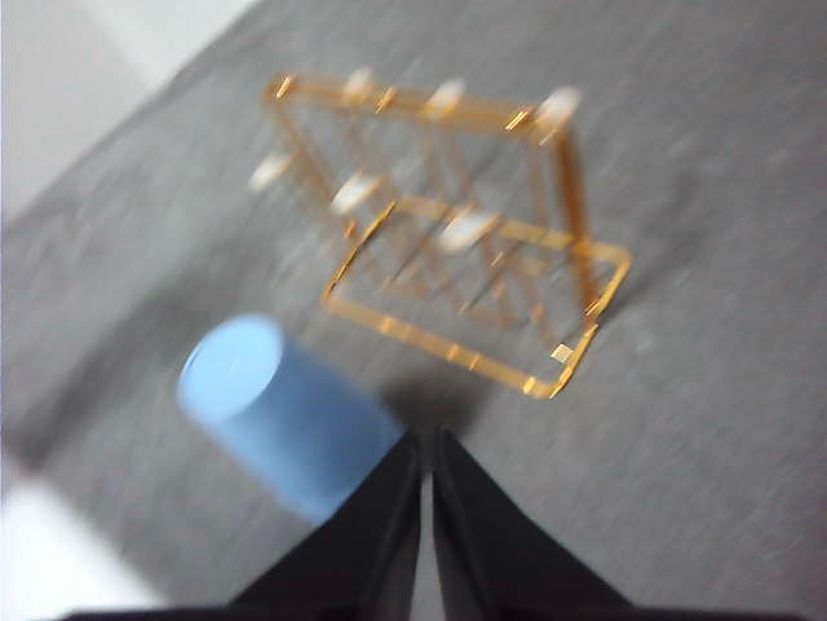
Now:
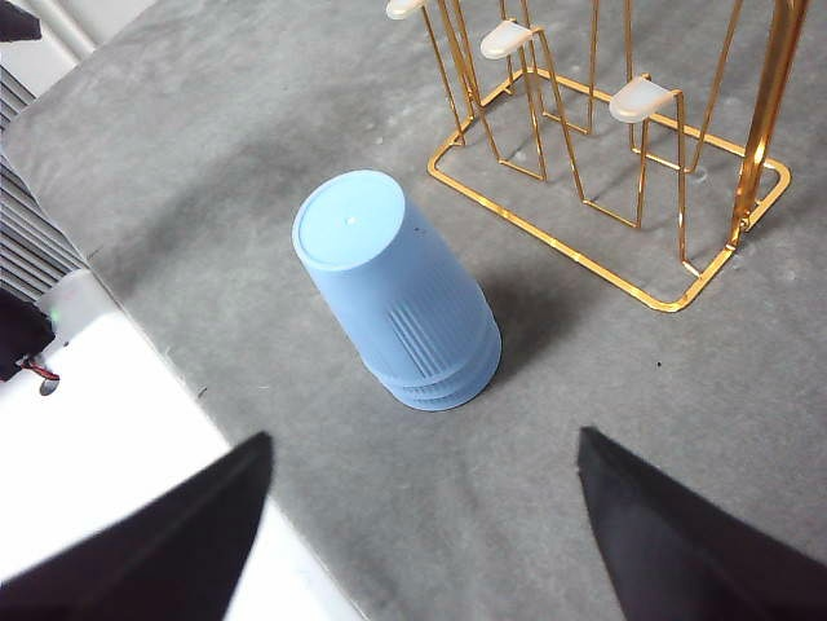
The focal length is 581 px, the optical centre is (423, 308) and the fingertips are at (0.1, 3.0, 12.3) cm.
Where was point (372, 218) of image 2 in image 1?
[251, 361]
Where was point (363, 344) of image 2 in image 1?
[272, 475]
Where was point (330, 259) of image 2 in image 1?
[217, 405]
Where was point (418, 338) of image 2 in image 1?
[322, 460]
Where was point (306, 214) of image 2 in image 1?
[192, 366]
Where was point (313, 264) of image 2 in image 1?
[202, 412]
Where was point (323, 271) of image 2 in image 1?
[215, 415]
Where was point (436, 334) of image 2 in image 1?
[339, 453]
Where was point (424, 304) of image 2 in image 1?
[321, 428]
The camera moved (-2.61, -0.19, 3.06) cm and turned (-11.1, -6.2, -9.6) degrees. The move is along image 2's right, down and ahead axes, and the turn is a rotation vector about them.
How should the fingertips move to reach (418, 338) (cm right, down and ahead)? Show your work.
In image 1: (322, 460)
Lens distortion: small
Without the rotation = (322, 460) rotated by (11.1, 6.2, 9.6) degrees = (374, 330)
Disparity in x = 374 - 418 = -44 px
Pixels from centre = 374 - 423 = -49 px
Depth = (focal length * move right - pixels from centre * move ahead) / disparity = (581 * (-2.61) - (-49) * 3.06) / (-44) = (-1516.41 - (-149.94)) / (-44) = -1366.47 / (-44) = 31.1 cm
Right of the camera = (x - centre x) * depth / focal length = (418 - 423) * 31.1 / 581 = -0.3 cm
Down from the camera = (y - centre y) * depth / focal length = (338 - 308) * 31.1 / 581 = 1.6 cm
Offset = (right, down, depth) - fingertips = (-0.3, 1.6, 31.1) - (0.1, 3.0, 12.3) = (-0.4, -1.4, 18.8) cm
Between the fingers? no
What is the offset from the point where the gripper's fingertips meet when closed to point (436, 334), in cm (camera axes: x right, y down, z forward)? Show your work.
In image 1: (339, 453)
Lens distortion: small
Without the rotation = (339, 453) rotated by (11.1, 6.2, 9.6) degrees = (391, 327)
Disparity in x = 391 - 436 = -45 px
Pixels from centre = 391 - 423 = -32 px
Depth = (focal length * move right - pixels from centre * move ahead) / disparity = (581 * (-2.61) - (-32) * 3.06) / (-45) = (-1516.41 - (-97.92)) / (-45) = -1418.49 / (-45) = 31.5 cm
Right of the camera = (x - centre x) * depth / focal length = (436 - 423) * 31.5 / 581 = 0.7 cm
Down from the camera = (y - centre y) * depth / focal length = (334 - 308) * 31.5 / 581 = 1.4 cm
Offset = (right, down, depth) - fingertips = (0.7, 1.4, 31.5) - (0.1, 3.0, 12.3) = (0.6, -1.6, 19.2) cm
Between the fingers? no
